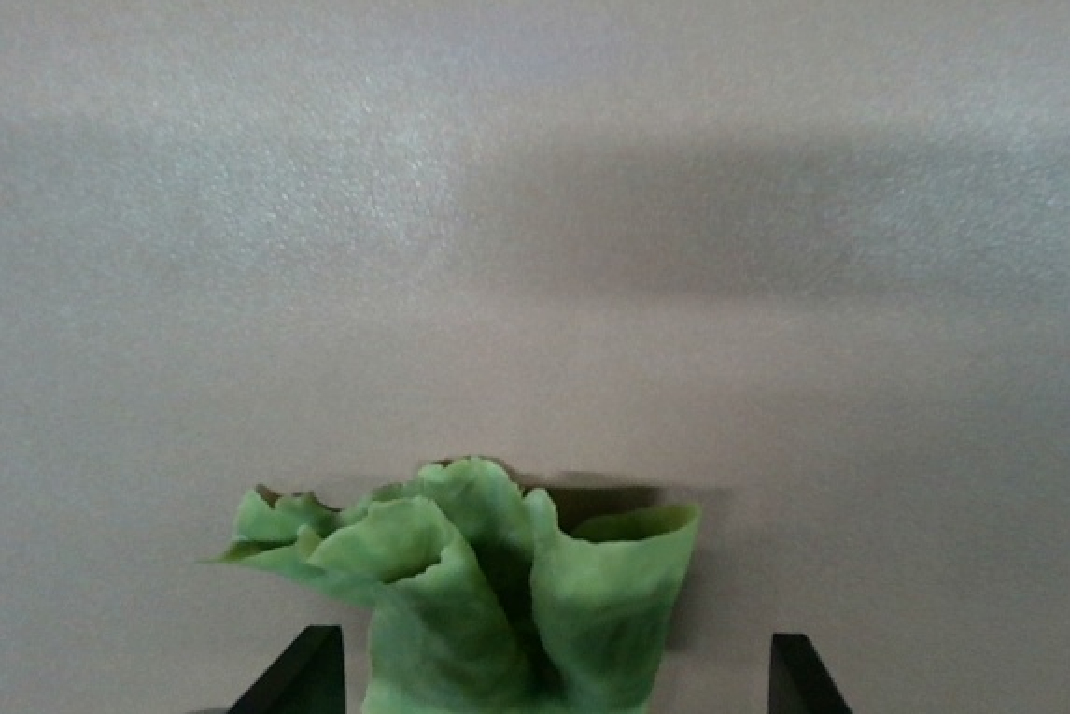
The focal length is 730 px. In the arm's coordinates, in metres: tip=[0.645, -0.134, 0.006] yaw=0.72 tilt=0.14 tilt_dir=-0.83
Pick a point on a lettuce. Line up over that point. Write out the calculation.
Lettuce: at (506, 645)
Going straight down, the gripper lands at: (558, 666)
Error right in the image ≈ -0.011 m
Error up in the image ≈ 0.011 m
Image right, in the arm's axes = (cos(yaw), sin(yaw)) = (cos(0.72), sin(0.72)) = (0.752, 0.659)
Image up, in the arm's axes = (-sin(yaw), cos(yaw)) = (-0.659, 0.752)
Move = error right × image right + error up × image up = -0.011 × (0.752, 0.659) + 0.011 × (-0.659, 0.752) = (-0.016, 0.001) m
Target = tip + move = (0.645, -0.134) + (-0.016, 0.001) = (0.629, -0.133) m
Distance to move = √((-0.016)² + 0.001²) = 0.016 m
Lined up already (within 0.02 m)? 0.016 < 0.02, so yes
